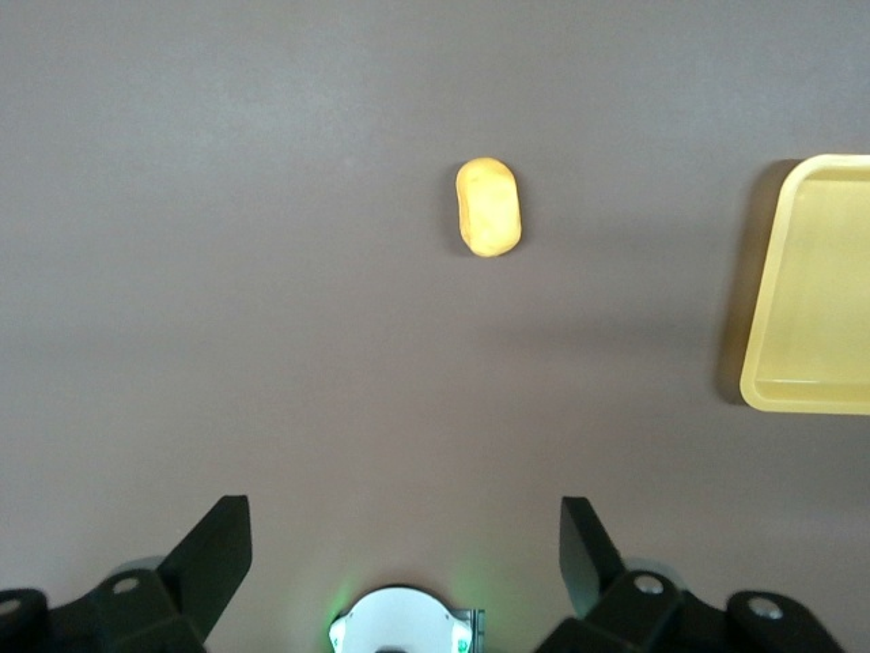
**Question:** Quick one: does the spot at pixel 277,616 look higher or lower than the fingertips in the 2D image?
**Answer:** lower

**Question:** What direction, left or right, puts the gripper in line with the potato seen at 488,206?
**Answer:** right

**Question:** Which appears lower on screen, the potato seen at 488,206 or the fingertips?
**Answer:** the fingertips

